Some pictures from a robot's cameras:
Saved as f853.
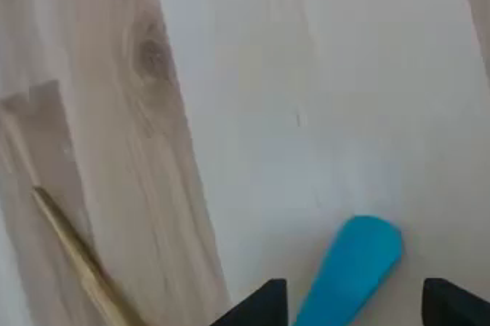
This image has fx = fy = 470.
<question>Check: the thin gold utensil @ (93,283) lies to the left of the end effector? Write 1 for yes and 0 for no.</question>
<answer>1</answer>
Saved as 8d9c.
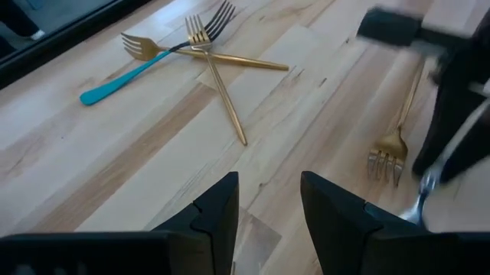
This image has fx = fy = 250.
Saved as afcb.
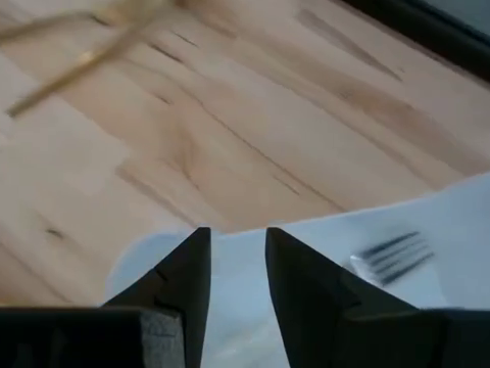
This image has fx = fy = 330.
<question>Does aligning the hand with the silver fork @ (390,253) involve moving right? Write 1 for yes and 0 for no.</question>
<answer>1</answer>
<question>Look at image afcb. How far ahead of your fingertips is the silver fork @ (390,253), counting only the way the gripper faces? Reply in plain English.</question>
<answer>The silver fork @ (390,253): 3.5 in.</answer>
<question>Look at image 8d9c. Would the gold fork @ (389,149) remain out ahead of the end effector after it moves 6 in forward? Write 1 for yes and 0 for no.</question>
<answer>0</answer>
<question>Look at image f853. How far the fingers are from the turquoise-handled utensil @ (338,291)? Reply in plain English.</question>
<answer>Around 0.6 in to the turquoise-handled utensil @ (338,291).</answer>
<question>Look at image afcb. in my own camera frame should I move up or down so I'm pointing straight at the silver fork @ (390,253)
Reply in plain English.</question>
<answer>Direction: down.</answer>
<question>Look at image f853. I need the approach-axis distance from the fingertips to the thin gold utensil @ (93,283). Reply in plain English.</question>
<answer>Approx. 1.6 in.</answer>
